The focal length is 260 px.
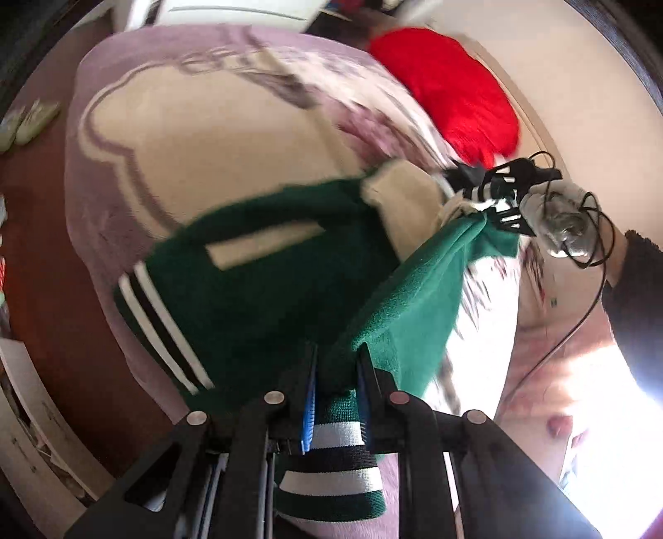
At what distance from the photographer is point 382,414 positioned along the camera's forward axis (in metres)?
0.076

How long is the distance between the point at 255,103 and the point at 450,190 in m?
0.448

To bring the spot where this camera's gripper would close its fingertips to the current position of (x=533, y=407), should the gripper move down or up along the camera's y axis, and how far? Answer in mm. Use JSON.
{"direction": "down", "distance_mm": 615}

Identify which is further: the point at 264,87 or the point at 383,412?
the point at 264,87

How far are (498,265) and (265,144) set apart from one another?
885 mm

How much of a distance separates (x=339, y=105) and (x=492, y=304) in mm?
708

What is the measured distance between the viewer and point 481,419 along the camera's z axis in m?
0.064

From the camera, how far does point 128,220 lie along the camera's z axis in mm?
207

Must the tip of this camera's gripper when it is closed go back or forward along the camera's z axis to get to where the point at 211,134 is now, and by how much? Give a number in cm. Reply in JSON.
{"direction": "forward", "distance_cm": 15.6}

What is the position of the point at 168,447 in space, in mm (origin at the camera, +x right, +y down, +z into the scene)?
(-49, 49, 51)

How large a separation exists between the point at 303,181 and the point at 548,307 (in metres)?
1.879

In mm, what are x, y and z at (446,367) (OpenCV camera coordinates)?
(210, 158, 424)

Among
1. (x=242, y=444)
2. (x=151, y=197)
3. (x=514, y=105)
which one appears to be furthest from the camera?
(x=514, y=105)

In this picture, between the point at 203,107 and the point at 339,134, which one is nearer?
the point at 203,107

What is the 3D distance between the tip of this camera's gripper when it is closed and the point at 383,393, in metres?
0.049

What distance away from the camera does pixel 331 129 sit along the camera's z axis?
0.428 m

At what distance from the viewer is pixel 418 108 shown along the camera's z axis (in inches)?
32.53

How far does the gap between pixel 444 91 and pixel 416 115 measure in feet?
0.865

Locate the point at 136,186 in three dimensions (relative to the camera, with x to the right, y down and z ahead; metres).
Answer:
(-0.233, -0.113, 0.217)

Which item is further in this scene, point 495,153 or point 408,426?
point 495,153

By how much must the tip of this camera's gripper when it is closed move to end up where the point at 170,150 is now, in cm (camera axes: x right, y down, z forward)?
(-21.3, -20.6, 11.7)

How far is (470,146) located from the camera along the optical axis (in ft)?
2.997

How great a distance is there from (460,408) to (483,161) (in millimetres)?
1112

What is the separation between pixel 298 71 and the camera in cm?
46.4

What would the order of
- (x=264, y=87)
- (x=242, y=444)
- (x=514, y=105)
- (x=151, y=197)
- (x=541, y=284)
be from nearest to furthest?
(x=242, y=444) → (x=151, y=197) → (x=264, y=87) → (x=514, y=105) → (x=541, y=284)

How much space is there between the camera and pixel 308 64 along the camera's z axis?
19.91 inches

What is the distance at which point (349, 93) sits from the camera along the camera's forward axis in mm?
548
